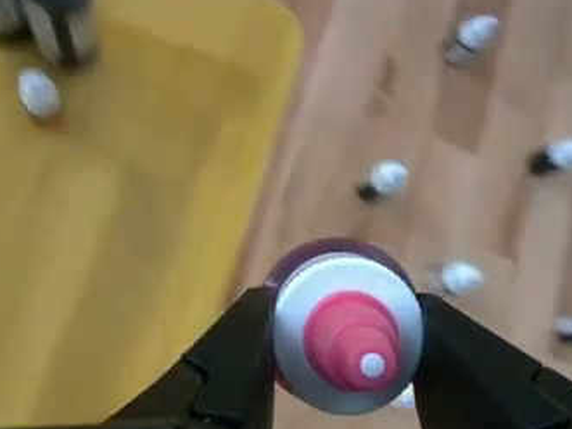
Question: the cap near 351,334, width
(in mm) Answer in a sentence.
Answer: The cap near 351,334 has a width of 16 mm.

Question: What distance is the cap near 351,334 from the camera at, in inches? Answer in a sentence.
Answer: From the lens, the cap near 351,334 is about 3.5 in away.

